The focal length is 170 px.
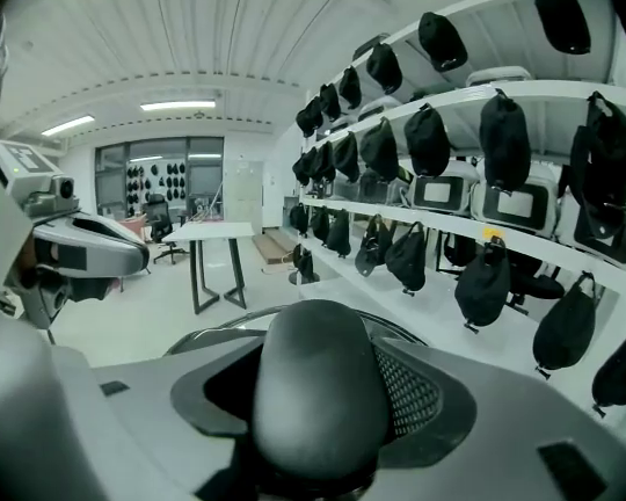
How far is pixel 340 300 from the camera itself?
5.013ft

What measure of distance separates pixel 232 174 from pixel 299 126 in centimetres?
303.4

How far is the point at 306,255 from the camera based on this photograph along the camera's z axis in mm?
1431

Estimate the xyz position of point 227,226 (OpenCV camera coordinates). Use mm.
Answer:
(-821, -230, 1592)

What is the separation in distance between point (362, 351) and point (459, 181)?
80.3 cm

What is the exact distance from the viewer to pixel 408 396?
0.061 m

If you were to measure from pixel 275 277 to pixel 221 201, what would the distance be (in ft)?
9.001

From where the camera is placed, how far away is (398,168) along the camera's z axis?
2.069 ft

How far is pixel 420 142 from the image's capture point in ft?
1.429

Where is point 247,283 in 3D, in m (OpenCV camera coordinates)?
(-0.819, 0.411, 2.098)

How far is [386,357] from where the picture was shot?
8.2cm

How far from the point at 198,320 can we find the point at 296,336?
174.1 centimetres

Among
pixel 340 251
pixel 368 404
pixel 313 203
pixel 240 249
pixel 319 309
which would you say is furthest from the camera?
pixel 240 249

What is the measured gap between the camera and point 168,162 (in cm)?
326.6

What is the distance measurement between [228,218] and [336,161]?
3.663 metres

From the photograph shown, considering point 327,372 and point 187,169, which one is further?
point 187,169

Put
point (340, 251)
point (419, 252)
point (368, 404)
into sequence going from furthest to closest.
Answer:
point (340, 251) → point (419, 252) → point (368, 404)

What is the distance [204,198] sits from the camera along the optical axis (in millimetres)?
3873

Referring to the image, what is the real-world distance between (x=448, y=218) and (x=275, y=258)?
2.502 metres

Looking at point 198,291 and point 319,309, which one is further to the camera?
point 198,291

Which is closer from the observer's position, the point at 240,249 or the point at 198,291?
the point at 198,291

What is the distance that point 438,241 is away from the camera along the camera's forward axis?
1.673 metres

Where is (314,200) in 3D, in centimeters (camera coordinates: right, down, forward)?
(1.2, -37.5, 127.2)
